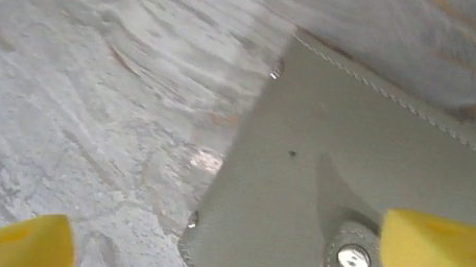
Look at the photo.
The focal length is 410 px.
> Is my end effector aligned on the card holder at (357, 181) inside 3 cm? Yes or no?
No
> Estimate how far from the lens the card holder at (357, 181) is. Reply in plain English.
Roughly 13 cm from the viewpoint.
